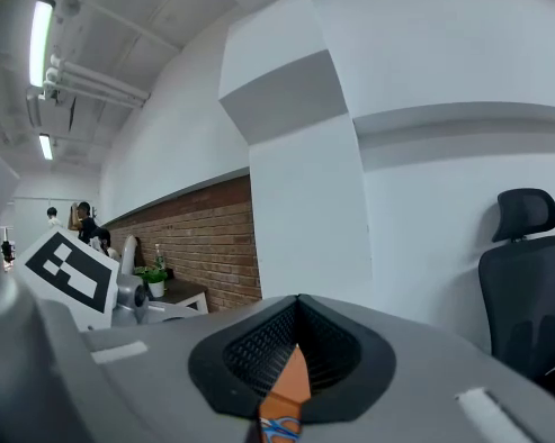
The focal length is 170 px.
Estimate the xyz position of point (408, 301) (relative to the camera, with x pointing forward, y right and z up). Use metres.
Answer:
(0.533, 0.516, -0.339)

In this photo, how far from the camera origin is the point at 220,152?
838 mm

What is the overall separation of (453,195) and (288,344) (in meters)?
0.745

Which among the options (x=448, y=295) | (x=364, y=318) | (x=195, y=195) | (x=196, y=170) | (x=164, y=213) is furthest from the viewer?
(x=164, y=213)

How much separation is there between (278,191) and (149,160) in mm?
1512

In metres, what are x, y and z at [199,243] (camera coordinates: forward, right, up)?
(1.188, -0.558, -0.159)

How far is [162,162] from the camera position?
3.948 ft

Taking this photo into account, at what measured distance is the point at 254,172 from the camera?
65.8 centimetres

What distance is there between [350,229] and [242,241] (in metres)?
0.654

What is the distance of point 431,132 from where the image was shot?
0.446m

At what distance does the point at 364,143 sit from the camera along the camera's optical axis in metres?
0.595

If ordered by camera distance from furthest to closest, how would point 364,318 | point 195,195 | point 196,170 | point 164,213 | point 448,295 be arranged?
point 164,213 > point 195,195 > point 196,170 > point 448,295 > point 364,318

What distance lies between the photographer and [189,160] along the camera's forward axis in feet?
3.249

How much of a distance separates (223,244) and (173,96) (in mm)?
1373

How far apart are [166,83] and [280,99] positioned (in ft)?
5.930

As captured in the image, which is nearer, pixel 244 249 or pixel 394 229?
pixel 394 229

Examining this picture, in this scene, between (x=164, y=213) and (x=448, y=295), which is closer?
(x=448, y=295)

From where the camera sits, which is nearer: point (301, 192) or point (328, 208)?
point (328, 208)

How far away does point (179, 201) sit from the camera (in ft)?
4.288

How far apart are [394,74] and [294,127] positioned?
1.349 ft

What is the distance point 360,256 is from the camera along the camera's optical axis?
463mm

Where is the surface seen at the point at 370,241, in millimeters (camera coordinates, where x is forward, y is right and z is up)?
(455, 276, -62)

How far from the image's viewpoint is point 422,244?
50.2cm
